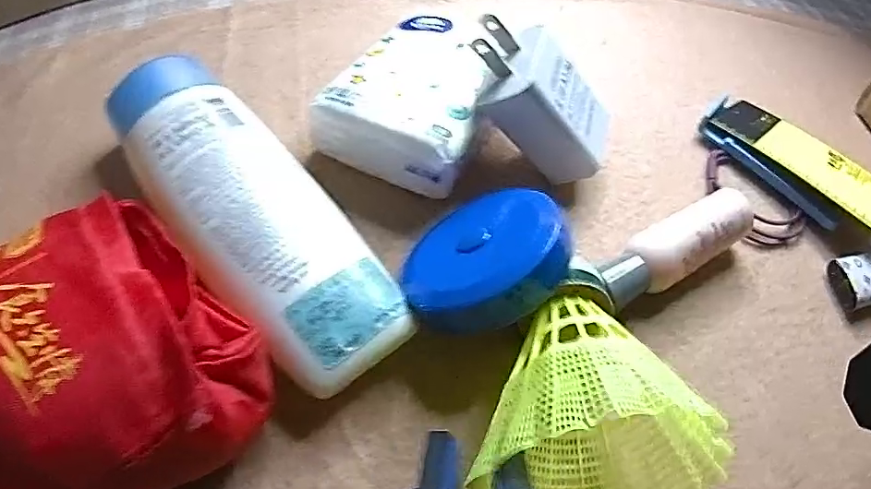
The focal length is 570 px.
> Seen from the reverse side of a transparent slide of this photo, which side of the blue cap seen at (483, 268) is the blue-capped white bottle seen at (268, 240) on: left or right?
right
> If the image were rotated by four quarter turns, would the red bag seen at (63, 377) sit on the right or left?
left
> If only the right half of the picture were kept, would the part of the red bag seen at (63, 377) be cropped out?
yes
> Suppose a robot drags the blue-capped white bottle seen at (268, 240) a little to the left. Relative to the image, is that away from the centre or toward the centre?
away from the centre
